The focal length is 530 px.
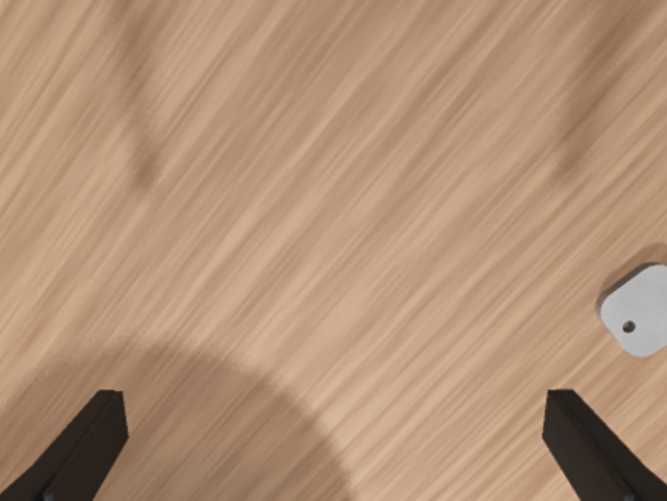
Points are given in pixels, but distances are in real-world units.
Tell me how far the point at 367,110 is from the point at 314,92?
1.6 centimetres

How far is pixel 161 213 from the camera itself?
160mm

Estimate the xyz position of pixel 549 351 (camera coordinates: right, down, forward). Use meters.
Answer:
(0.069, 0.032, 0.173)

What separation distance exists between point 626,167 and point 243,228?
11.4 centimetres

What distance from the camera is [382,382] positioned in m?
0.175

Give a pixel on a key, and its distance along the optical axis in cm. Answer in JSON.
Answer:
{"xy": [664, 295], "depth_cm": 16.5}

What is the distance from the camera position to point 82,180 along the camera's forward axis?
0.158 meters

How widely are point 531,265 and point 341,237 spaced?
0.194 ft

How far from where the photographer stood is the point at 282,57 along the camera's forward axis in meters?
0.150

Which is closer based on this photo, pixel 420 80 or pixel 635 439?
pixel 420 80

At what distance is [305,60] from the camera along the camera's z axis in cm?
15.0

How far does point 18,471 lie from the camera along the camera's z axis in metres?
0.182

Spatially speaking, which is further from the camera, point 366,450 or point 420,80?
point 366,450

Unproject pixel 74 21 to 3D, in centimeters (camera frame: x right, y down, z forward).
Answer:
(-7.3, -6.4, 14.7)

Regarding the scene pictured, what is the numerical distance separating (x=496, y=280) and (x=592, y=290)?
1.18 inches

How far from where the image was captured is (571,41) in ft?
0.493

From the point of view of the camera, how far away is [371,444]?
0.593ft
